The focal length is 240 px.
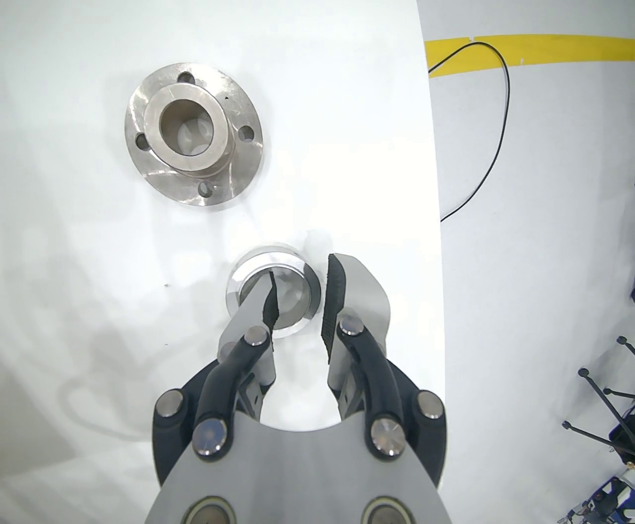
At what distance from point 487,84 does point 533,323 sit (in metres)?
1.010

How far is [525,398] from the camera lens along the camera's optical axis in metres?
1.216

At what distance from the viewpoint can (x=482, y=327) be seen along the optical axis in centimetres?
93.1

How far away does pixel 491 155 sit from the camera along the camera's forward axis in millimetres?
764

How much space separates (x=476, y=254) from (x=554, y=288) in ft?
1.887

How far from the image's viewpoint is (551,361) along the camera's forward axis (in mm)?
1186

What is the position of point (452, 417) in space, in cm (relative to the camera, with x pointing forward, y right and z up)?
(110.4, 67.9, -73.6)

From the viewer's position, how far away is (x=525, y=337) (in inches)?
40.52

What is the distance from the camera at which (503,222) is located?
834mm

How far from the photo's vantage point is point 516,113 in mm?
753

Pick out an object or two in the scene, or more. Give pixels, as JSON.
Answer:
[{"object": "black cable", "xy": [503, 129]}, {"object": "metal flange", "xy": [193, 136]}, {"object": "smaller shiny metal ring", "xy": [292, 258]}]

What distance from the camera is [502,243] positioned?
854mm

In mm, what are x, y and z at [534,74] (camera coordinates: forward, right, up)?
(736, 786, 655)

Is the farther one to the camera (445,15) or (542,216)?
(542,216)

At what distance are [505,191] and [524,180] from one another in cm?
10.4

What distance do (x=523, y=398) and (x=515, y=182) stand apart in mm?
1168
